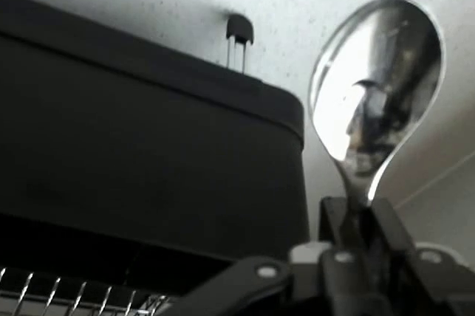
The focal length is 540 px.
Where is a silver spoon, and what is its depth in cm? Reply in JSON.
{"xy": [378, 74], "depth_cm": 17.0}
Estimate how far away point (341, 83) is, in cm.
17.2
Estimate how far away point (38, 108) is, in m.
0.26
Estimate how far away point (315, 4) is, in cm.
37.5
